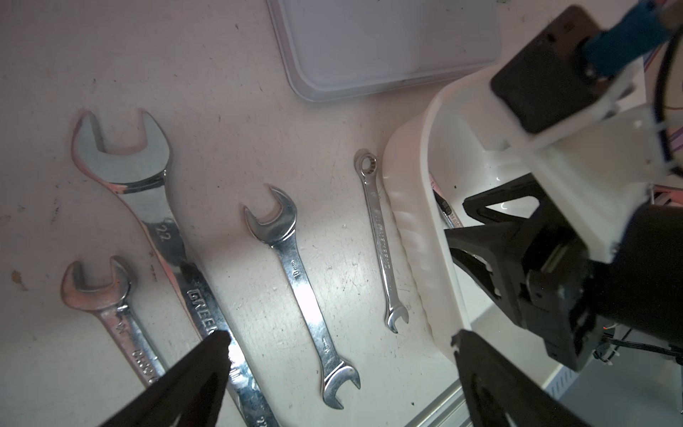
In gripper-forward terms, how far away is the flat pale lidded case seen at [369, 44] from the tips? About 5.4 in
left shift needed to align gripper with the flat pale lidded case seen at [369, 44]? Nope
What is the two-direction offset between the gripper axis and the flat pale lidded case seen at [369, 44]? Right 0.8 in, up 4.3 in
